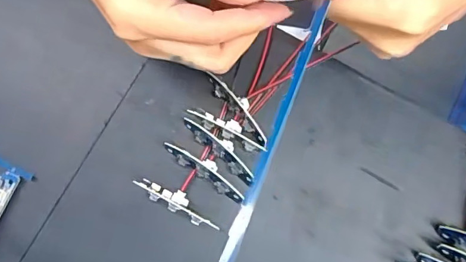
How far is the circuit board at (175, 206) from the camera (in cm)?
29.6
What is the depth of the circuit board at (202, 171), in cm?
30.0
